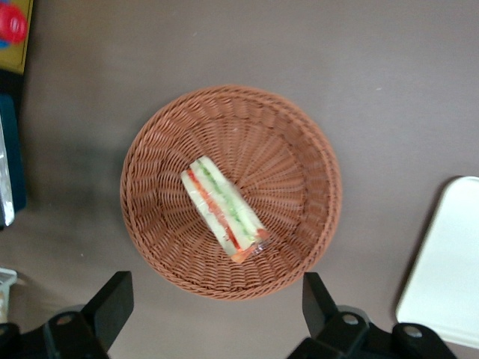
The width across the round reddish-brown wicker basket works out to 290 mm.
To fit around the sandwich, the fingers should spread 53 mm.
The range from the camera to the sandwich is 347 mm.
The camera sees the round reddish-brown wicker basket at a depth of 412 mm.
